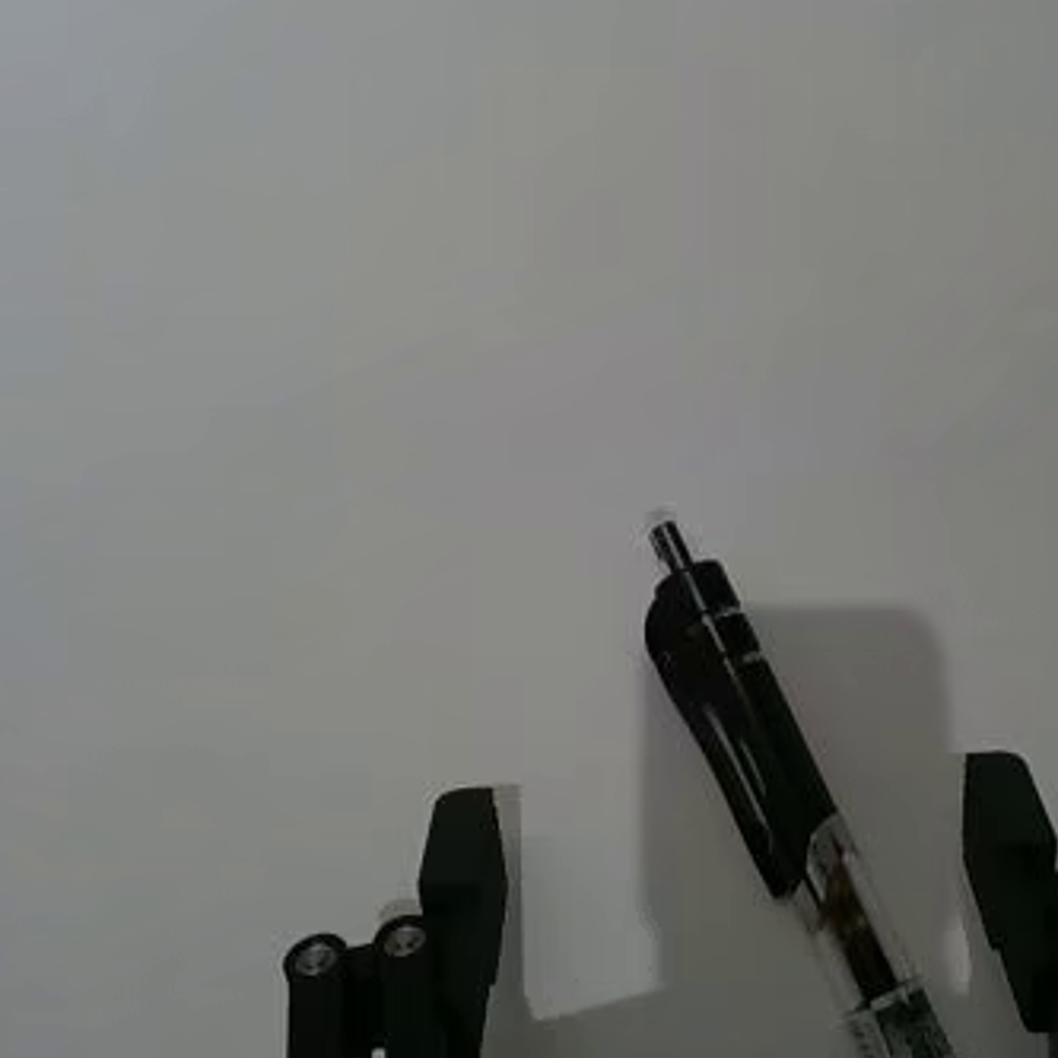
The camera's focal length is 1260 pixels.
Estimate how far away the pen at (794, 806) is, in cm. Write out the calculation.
Actual span ≈ 1.3 cm
Opposite edges: (742, 832), (828, 791)
Apparent span = √((828 - 742)² + (832 - 791)²) = 95 px
Depth = focal length · actual span / apparent span = 1260 · 1.3 / 95 = 17.2 cm
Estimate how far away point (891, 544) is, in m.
0.20
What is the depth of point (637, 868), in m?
0.18
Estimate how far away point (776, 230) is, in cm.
21.7
